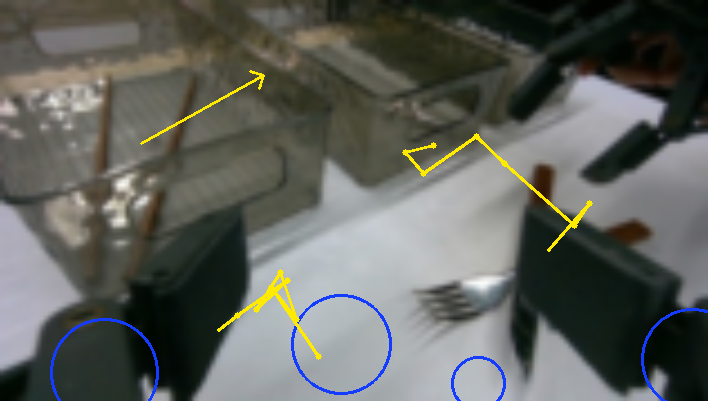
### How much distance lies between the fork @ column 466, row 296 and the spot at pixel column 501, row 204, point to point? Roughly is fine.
roughly 101mm

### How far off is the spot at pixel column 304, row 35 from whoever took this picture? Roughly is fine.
roughly 464mm

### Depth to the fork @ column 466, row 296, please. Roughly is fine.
roughly 214mm

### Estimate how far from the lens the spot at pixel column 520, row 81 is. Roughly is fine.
roughly 339mm

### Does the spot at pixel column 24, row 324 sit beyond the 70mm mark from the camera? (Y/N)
Y

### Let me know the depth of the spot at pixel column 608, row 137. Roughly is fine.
roughly 388mm

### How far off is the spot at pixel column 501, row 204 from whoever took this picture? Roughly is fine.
roughly 284mm

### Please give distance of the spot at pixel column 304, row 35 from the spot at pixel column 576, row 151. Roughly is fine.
roughly 344mm

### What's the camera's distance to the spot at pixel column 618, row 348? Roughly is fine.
roughly 67mm

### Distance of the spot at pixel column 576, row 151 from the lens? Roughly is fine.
roughly 358mm

